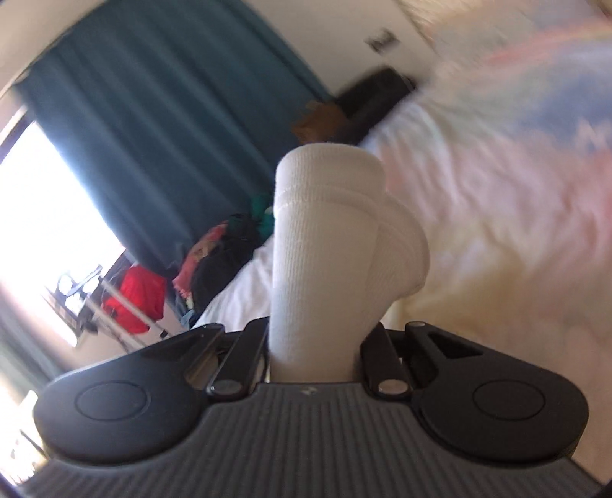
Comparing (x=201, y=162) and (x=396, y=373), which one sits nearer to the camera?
(x=396, y=373)

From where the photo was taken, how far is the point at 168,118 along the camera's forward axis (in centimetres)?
138.1

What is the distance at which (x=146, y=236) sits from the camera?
1.363m

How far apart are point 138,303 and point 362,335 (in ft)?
4.456

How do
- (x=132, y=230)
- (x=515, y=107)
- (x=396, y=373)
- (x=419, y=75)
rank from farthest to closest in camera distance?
(x=132, y=230) → (x=419, y=75) → (x=515, y=107) → (x=396, y=373)

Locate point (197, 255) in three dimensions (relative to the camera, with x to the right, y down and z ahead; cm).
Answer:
(-57.4, 8.1, 134.2)

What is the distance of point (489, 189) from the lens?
0.305 meters

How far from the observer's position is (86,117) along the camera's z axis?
1145 millimetres

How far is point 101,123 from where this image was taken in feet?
3.919

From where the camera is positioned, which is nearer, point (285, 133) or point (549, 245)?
point (549, 245)

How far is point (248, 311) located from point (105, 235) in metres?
1.519

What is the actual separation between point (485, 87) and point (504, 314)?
1.746 ft

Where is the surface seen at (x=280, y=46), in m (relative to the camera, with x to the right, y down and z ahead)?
(-0.212, -1.290, 1.604)

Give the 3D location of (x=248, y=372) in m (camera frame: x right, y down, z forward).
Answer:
(-0.016, 0.033, 0.064)

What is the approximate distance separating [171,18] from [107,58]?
0.492 m

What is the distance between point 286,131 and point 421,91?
3.640 ft

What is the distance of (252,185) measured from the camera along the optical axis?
1.617 m

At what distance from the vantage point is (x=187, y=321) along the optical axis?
1.258 m

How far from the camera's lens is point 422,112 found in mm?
605

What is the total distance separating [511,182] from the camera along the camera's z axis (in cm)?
28.0

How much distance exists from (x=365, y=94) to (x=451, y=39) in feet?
2.461

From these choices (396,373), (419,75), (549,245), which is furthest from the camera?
(419,75)

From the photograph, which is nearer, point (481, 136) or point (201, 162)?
point (481, 136)
